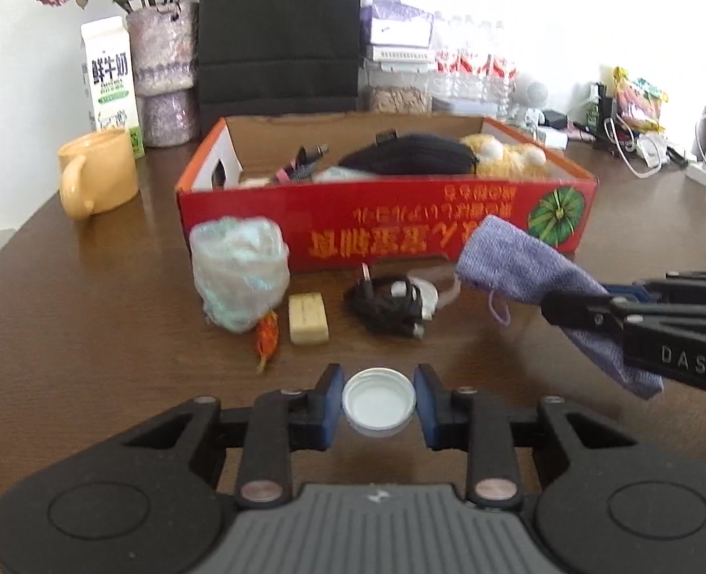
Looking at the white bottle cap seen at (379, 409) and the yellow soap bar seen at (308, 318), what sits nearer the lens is the white bottle cap.
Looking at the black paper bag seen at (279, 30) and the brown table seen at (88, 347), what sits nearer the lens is the brown table.
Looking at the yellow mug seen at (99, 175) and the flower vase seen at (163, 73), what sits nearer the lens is the yellow mug.
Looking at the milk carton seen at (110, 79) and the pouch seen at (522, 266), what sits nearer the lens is the pouch.
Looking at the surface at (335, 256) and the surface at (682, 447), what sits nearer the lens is the surface at (682, 447).
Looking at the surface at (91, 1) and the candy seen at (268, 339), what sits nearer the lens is the candy seen at (268, 339).
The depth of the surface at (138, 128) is 53.2 cm.
